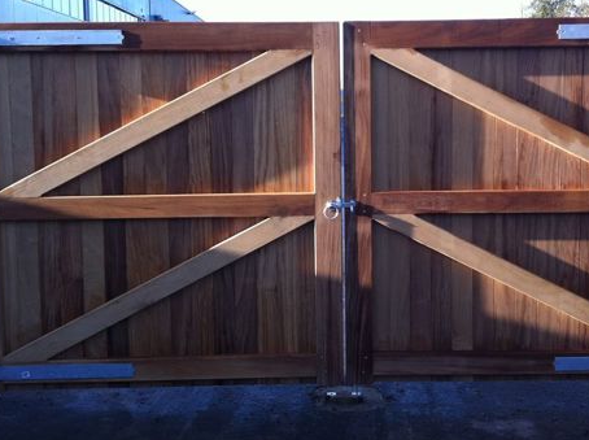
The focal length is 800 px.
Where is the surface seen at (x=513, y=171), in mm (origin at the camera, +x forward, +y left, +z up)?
(4635, -1290, 283)

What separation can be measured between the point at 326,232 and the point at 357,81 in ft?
2.96

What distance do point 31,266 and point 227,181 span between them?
1.28 meters

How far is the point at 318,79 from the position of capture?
4.55 m

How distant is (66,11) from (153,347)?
3231 centimetres

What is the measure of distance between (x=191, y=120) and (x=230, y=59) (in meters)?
0.42

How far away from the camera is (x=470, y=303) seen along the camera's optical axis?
187 inches

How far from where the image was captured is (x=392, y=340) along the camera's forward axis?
4.82 metres

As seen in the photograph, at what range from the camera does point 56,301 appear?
4885 millimetres

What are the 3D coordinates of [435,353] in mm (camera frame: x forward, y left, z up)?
(4793, -847, -802)

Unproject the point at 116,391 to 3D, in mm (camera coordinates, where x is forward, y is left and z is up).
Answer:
(5390, 1175, -1127)

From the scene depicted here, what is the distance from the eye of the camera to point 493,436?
443cm

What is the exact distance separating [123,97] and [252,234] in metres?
1.09

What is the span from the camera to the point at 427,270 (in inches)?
186

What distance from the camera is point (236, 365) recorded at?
482 cm

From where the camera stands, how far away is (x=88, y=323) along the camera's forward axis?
483 centimetres

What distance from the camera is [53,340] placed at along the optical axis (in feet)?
16.0

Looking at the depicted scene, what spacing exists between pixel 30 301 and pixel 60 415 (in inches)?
28.2
